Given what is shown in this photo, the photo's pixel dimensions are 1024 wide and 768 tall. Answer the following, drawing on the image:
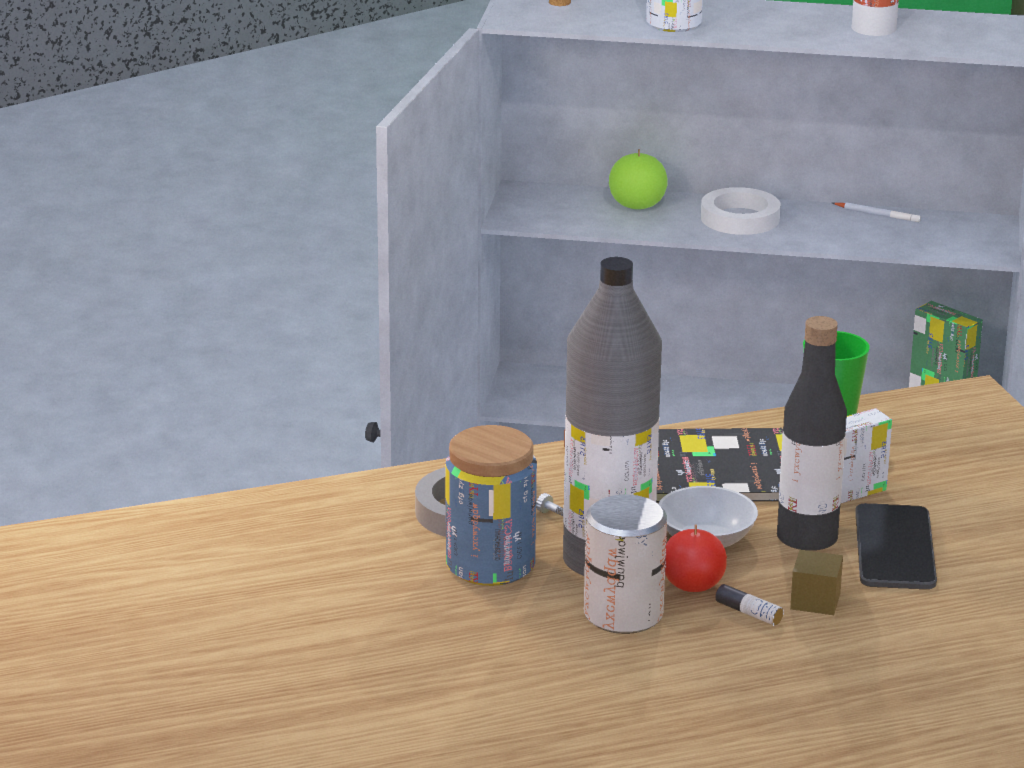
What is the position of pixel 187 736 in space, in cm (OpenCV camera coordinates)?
(-28.1, 30.5, 238.0)

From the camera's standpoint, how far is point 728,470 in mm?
2789

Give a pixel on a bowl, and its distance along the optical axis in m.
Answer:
(710, 512), 2.714 m

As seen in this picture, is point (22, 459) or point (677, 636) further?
point (22, 459)

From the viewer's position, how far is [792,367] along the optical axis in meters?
4.049

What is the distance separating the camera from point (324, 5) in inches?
245.18

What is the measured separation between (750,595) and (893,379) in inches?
59.95

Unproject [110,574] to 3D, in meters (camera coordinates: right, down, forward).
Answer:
(-0.382, 0.181, 2.619)

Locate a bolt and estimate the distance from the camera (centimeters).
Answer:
(548,505), 272.1 centimeters

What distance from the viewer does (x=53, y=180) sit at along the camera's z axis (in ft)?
17.988

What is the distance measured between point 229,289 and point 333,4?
1391mm

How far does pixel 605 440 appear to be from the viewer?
2.550m

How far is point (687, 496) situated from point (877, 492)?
0.203m

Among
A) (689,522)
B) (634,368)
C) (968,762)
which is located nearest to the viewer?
(968,762)

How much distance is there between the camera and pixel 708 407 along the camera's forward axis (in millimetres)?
3992

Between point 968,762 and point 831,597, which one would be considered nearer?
point 968,762

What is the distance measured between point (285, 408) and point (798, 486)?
6.850 feet

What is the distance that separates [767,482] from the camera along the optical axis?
2768 mm

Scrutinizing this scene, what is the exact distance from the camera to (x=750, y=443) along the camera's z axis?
111.85 inches
